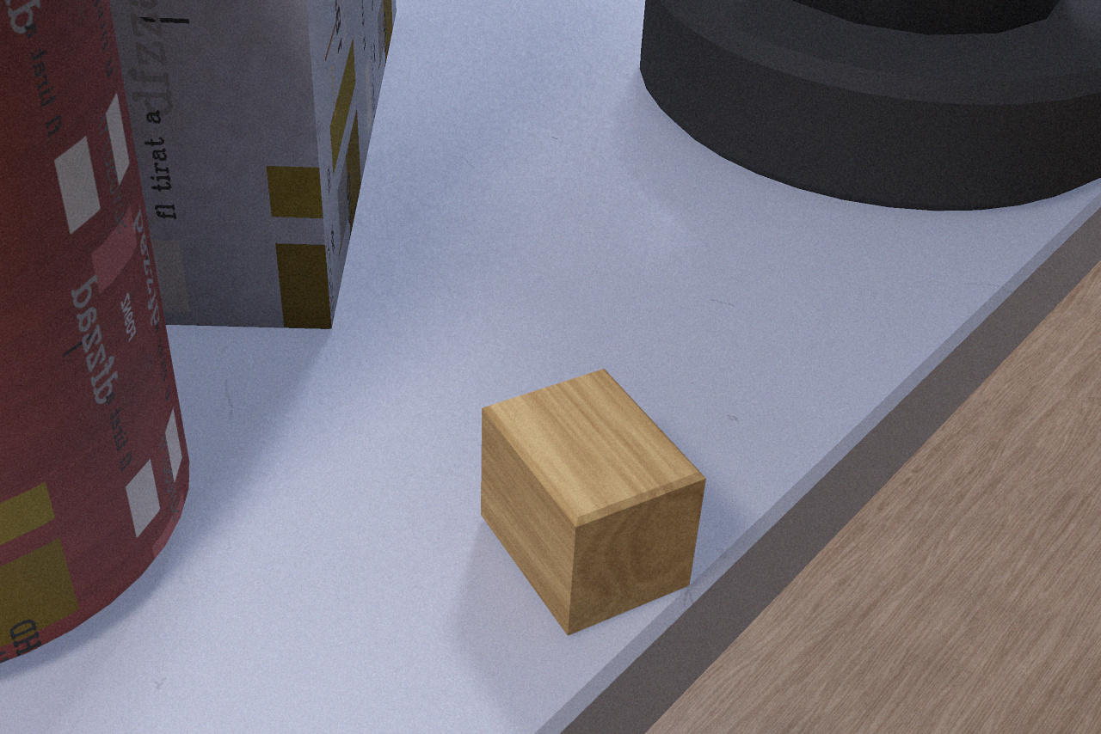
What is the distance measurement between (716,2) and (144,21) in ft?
0.508

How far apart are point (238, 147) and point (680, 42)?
0.133 m

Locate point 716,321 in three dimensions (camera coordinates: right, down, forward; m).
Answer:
(0.036, -0.010, 0.285)

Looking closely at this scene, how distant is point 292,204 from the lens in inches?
10.11

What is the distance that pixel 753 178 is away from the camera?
334 millimetres

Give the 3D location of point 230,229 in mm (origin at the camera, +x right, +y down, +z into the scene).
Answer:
(-63, -27, 260)

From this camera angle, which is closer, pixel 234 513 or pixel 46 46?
pixel 46 46

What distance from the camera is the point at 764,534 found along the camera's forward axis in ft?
0.779

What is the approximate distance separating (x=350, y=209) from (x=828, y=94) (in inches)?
4.52

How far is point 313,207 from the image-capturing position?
0.257 meters

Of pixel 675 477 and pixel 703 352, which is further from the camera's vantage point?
pixel 703 352

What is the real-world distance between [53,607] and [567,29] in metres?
0.258

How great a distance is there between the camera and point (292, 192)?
255mm

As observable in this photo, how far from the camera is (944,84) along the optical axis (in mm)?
303

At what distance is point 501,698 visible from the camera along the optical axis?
0.670 feet

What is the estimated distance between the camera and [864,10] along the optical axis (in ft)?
1.062

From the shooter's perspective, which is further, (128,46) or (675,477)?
(128,46)
